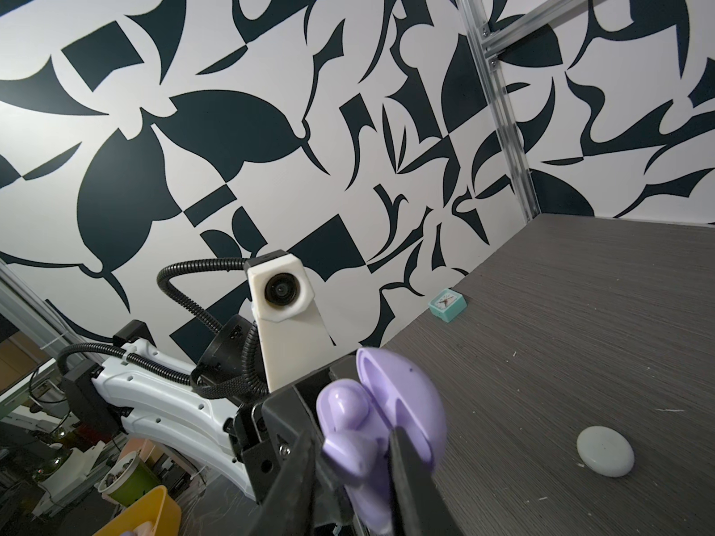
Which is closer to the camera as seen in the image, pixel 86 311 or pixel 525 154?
pixel 86 311

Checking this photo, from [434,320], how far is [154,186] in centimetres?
61.5

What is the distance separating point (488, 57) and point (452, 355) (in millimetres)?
635

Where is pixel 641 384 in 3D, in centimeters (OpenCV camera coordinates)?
(35.7, 13.7, 37.9)

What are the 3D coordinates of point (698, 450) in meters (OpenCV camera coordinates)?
(0.348, 0.174, 0.309)

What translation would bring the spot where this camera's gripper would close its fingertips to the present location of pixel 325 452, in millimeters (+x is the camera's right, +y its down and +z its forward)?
(-8, 4, 1)

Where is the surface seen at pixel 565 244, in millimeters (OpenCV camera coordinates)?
(450, -46, 655)

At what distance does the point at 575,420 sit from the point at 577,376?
2.56 inches

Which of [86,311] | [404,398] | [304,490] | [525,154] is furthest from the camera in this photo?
[525,154]

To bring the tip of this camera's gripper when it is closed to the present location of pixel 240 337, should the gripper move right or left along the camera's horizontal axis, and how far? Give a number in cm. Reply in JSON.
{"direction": "left", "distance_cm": 9.8}

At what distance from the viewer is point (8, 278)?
50.1 cm

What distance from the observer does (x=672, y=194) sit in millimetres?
560

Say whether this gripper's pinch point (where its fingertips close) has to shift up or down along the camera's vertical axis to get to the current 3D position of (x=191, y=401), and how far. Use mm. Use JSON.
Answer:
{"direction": "down", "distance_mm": 83}

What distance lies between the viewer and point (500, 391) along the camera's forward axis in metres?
0.468

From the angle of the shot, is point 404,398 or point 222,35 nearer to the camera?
point 404,398

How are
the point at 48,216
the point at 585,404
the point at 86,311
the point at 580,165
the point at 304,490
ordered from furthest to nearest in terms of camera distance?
the point at 580,165, the point at 86,311, the point at 48,216, the point at 585,404, the point at 304,490

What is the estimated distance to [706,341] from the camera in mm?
381

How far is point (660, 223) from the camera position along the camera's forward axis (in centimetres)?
57.0

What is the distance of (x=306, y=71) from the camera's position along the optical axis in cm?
59.7

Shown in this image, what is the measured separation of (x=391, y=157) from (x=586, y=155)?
419 mm

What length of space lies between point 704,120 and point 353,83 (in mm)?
590

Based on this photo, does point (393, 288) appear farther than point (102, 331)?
Yes

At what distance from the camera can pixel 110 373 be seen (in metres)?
0.330

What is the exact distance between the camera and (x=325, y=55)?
60.4cm

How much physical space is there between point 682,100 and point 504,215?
38.8 centimetres

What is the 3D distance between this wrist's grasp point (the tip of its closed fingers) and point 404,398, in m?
0.021

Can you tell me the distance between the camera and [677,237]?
52.5cm
